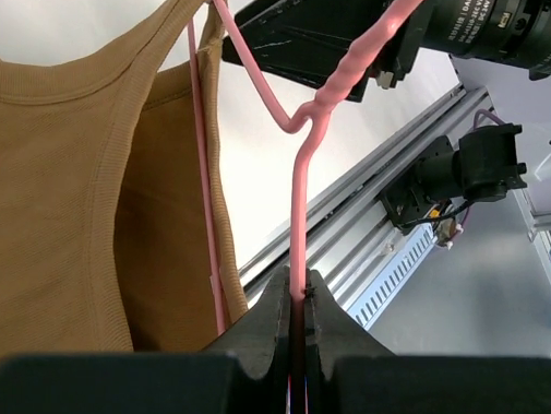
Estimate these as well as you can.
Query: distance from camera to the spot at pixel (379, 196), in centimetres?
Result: About 54.1 centimeters
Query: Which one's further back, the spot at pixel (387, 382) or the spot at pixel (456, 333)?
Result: The spot at pixel (456, 333)
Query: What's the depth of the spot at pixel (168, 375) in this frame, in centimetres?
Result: About 3.3 centimeters
